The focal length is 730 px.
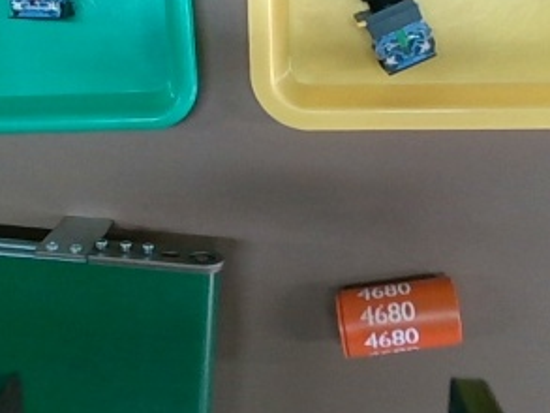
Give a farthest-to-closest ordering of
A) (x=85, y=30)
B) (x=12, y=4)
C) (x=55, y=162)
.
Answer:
1. (x=55, y=162)
2. (x=85, y=30)
3. (x=12, y=4)

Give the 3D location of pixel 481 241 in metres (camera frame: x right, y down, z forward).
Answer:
(0.142, 0.023, 0.502)

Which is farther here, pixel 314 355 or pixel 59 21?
pixel 314 355

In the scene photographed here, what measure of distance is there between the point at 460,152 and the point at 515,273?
0.096 meters

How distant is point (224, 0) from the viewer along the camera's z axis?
46.0 centimetres

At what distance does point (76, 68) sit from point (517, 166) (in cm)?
30.2

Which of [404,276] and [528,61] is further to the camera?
[404,276]

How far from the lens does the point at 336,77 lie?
1.553ft

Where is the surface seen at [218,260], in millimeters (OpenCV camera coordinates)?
(-34, 32, 455)

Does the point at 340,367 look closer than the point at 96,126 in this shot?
No

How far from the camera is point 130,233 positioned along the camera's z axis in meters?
0.516

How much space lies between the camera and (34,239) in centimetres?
52.2

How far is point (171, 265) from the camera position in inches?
17.70

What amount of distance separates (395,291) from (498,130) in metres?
0.128

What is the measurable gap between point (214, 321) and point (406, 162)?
0.163 m

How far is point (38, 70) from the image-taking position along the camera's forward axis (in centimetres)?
48.2

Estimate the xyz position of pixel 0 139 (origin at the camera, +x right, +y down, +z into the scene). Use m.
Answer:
(-0.188, -0.046, 0.499)

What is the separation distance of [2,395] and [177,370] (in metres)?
0.336

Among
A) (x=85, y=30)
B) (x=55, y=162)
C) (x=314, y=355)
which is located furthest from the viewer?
(x=314, y=355)

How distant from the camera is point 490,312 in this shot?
0.519m

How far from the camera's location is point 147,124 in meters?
0.468

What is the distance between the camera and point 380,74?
0.471m

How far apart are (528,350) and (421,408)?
0.088 meters
